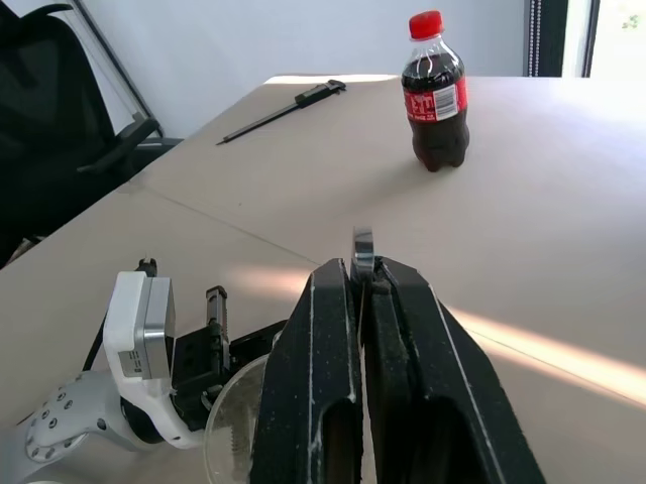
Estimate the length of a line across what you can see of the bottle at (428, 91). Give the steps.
True size ≈ 5.5 cm
Endpoints: (404, 96), (466, 85)
Size in the image = √((466 − 404)² + (96 − 85)²) = 63 px
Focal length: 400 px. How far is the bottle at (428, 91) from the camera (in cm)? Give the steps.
Depth = focal length × true size ÷ size in the image = 400 × 5.5 ÷ 63 = 34.9 cm
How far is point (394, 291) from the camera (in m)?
0.08
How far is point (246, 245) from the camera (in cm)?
43.5
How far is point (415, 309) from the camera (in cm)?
7.0
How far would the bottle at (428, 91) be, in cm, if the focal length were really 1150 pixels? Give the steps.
Depth = focal length × true size ÷ size in the image = 1150 × 5.5 ÷ 63 = 100.4 cm
